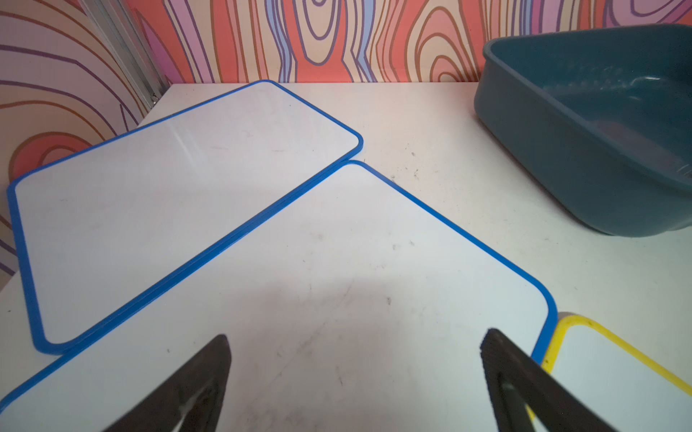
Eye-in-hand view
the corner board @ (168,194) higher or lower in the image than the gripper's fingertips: Higher.
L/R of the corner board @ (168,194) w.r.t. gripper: Left.
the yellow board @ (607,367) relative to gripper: Right: 16.0 cm / down: 5.8 cm / forward: 3.0 cm.
